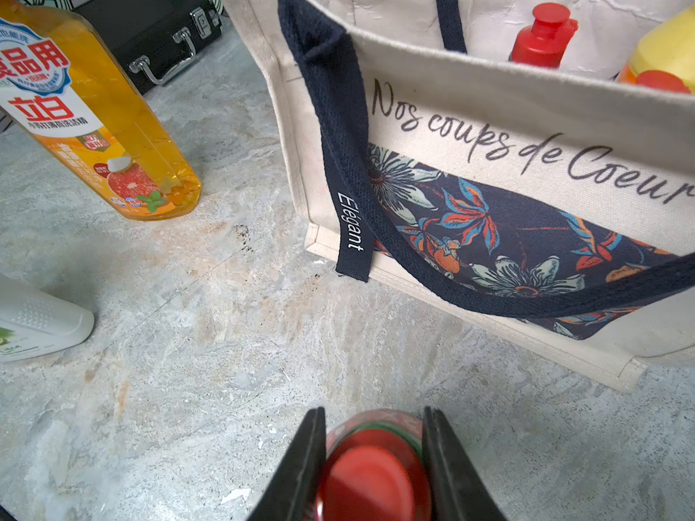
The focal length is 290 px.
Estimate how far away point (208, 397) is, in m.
0.273
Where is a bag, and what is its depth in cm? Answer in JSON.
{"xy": [569, 206], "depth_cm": 16.5}
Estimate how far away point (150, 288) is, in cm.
32.6
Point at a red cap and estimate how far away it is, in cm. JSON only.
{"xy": [543, 40], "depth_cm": 17.9}
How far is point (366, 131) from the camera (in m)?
0.173
